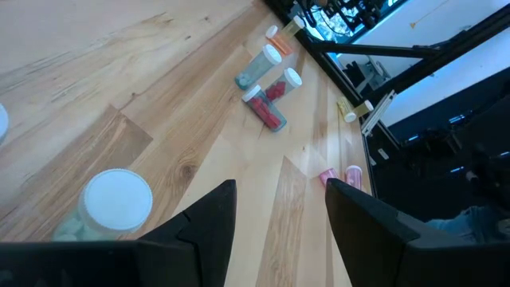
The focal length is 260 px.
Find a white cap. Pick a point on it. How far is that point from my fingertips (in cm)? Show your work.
Where the fingertips would meet: pixel (281, 191), depth ≈ 11.0 cm
White cap: pixel (272, 54), depth ≈ 30.5 cm
Ahead = object depth - fingertip depth = 30.5 - 11.0 = 19.5 cm
Right of the fingertips ≈ 0.7 cm
Down from the fingertips ≈ -12.8 cm
Straight-line distance = sqrt(ahead^2 + right^2 + down^2) = sqrt(19.5^2 + 0.7^2 + (-12.8)^2) = 23.3 cm
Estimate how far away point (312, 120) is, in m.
0.464
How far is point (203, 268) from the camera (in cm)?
6.4
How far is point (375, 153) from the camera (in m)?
0.817
